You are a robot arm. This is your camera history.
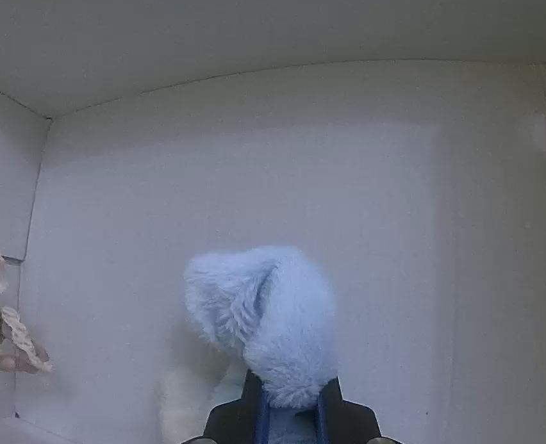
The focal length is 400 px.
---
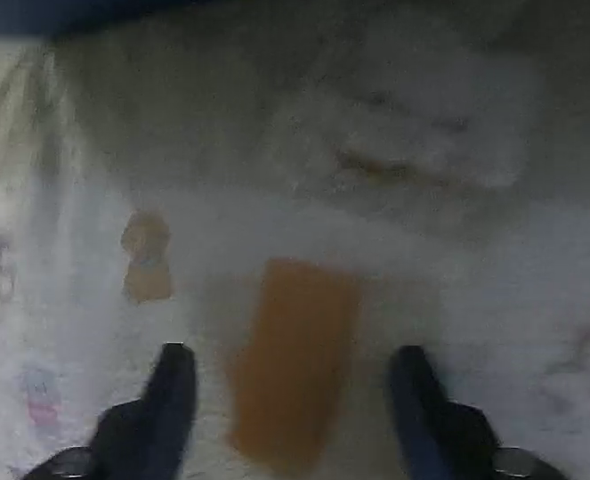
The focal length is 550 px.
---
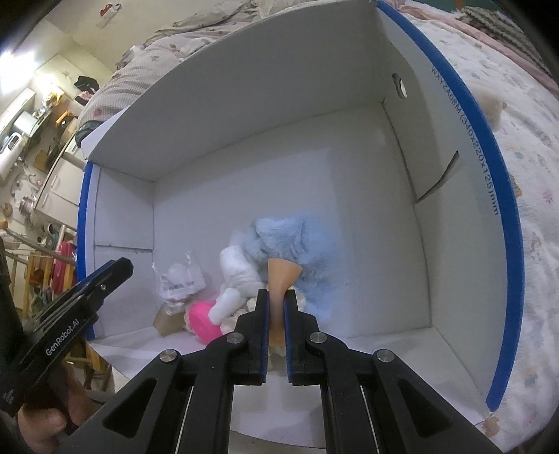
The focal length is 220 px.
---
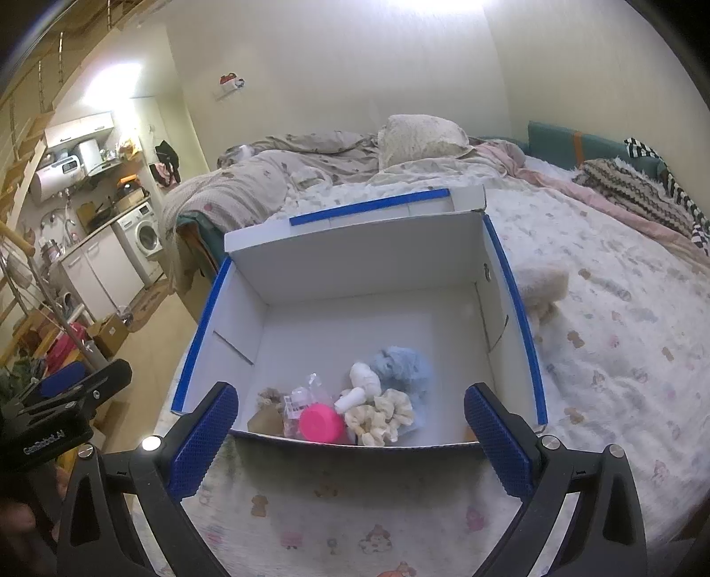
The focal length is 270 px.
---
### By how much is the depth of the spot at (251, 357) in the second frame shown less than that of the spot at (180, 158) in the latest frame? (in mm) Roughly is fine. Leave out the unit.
2504

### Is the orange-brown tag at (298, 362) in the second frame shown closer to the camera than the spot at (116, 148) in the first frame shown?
yes

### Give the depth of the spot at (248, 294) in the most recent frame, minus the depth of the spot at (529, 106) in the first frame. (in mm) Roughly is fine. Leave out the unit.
233

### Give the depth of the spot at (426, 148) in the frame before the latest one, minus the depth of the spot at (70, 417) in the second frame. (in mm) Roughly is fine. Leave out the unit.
-63

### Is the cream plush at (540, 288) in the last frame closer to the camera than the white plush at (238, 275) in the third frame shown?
no

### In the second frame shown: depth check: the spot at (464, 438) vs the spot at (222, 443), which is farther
spot at (222, 443)

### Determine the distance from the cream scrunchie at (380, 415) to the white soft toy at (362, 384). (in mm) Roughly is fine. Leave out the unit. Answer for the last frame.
41

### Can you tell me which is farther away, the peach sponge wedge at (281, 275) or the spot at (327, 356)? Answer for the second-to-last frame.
peach sponge wedge at (281, 275)

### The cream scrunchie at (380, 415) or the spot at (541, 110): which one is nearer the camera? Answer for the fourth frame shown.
cream scrunchie at (380, 415)

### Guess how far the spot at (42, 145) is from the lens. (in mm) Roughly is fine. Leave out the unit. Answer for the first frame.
250

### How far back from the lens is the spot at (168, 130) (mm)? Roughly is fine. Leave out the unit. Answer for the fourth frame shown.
2399

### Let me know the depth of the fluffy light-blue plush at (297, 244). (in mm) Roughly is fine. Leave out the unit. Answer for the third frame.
139

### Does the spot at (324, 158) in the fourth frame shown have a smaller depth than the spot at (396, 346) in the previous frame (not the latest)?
no

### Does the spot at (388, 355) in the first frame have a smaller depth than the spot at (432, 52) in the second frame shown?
no

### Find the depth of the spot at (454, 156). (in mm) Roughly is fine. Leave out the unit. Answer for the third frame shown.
74

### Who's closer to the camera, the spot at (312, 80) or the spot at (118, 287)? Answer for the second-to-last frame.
spot at (312, 80)

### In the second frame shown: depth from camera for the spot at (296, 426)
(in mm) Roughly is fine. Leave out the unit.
133

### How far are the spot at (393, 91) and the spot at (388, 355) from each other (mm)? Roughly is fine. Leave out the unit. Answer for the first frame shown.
122

